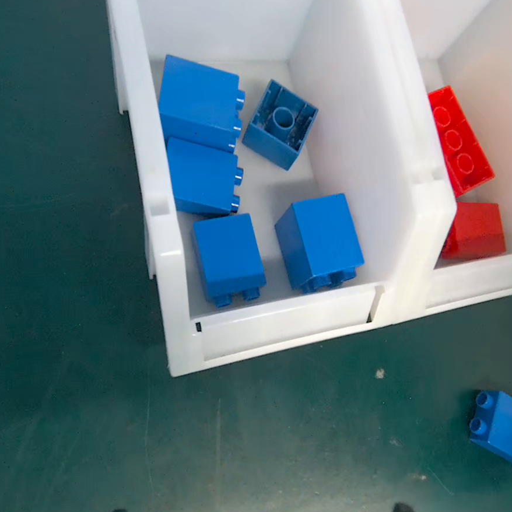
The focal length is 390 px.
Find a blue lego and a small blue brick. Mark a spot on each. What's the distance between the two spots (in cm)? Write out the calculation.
Blue lego: pixel (505, 427), depth ≈ 23.8 cm
Small blue brick: pixel (284, 118), depth ≈ 23.2 cm
Offset across the image ≈ 21.9 cm
Depth offset = 23.8 − 23.2 = 0.6 cm
Straight-line distance = √(offset across the image² + depth offset²) = √(21.9² + 0.6²) = 21.9 cm
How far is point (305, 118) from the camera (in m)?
0.23
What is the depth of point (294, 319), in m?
0.19
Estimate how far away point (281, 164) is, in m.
0.24
